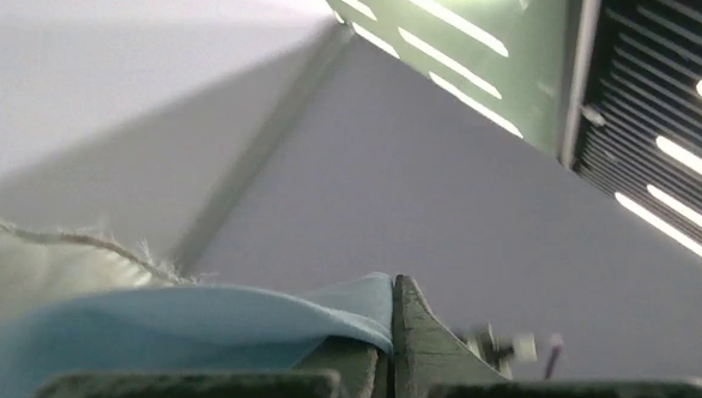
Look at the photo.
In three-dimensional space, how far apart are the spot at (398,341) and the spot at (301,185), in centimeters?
88.4 cm.
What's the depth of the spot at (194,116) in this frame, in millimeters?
857 mm.
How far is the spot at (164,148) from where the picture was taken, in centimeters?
84.6 cm.
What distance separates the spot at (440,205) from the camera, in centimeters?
87.5 cm.
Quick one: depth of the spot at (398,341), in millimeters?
93 mm.
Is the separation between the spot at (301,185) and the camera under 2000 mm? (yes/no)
Yes.
